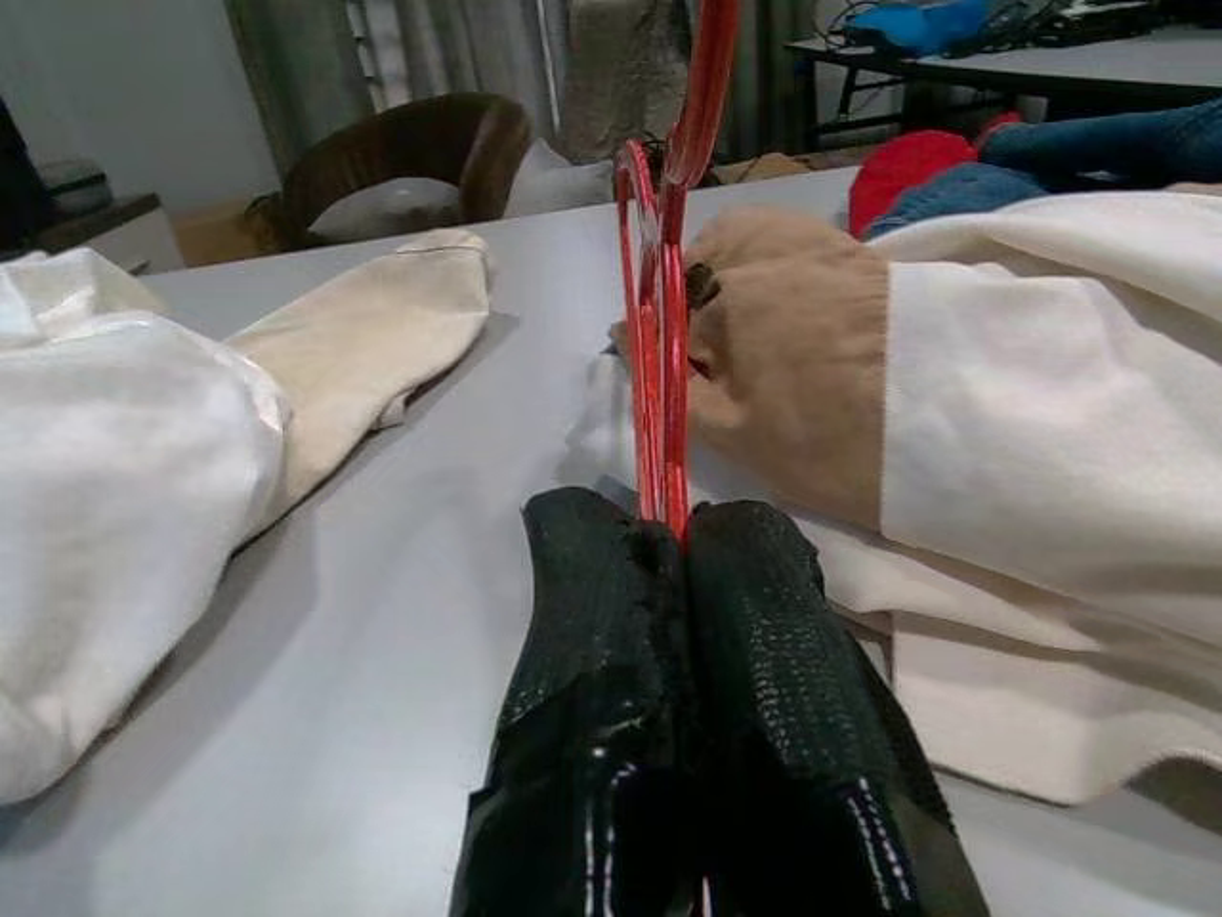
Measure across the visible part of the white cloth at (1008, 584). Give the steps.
Physical size ≈ 14.3 cm
Edges: (1008, 209), (1008, 788)
Apparent size = 788 - 209 = 579 px
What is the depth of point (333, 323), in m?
0.43
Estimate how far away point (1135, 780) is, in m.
0.16
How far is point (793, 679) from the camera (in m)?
0.06
